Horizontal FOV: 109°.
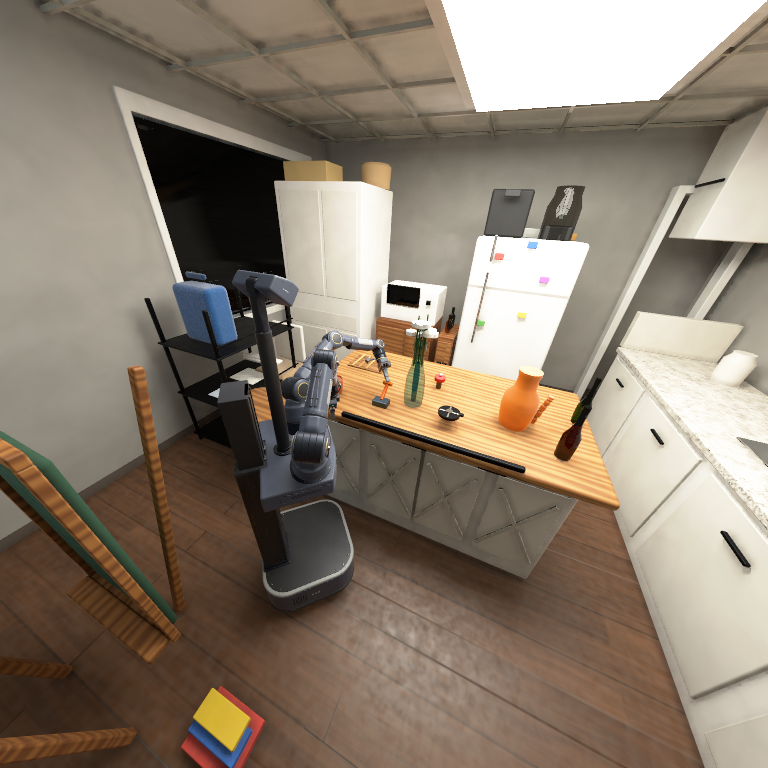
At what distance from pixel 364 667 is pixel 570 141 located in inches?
167.65

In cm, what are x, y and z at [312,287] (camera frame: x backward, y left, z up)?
(-290.6, 76.9, 103.7)

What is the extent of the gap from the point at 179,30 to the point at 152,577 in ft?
10.074

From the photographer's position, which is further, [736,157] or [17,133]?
[736,157]

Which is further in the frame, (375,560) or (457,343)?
(457,343)

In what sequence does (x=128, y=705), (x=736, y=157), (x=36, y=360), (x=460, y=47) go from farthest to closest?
(x=736, y=157) > (x=36, y=360) > (x=460, y=47) > (x=128, y=705)

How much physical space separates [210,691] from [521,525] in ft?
5.219

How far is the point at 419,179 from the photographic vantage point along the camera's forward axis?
123.07 inches

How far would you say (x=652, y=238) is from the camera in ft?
8.289

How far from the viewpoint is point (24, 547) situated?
1.668 meters

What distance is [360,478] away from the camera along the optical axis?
1827 millimetres

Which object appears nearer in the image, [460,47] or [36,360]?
[460,47]

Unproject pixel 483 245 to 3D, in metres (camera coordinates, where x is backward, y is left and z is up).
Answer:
(-2.254, -0.830, 1.155)

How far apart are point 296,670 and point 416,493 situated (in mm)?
996

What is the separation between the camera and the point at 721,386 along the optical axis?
203.2 centimetres

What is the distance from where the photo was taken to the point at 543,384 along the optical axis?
11.924 feet

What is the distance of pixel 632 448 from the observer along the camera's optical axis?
6.689ft

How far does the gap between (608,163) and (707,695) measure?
12.140ft

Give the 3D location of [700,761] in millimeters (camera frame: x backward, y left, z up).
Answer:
(-1113, -1303, -1554)

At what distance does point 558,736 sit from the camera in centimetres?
114.9

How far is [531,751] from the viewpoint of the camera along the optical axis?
1112 millimetres

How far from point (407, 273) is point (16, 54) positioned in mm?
3152

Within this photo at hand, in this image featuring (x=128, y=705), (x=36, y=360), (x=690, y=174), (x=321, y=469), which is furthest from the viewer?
(x=690, y=174)
